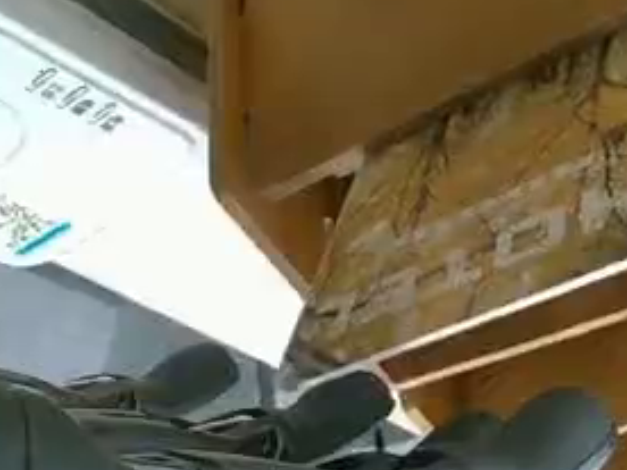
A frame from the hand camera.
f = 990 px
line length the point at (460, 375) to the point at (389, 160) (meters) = 0.069
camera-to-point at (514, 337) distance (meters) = 0.183
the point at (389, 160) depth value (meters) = 0.158
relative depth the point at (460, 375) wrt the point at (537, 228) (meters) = 0.098
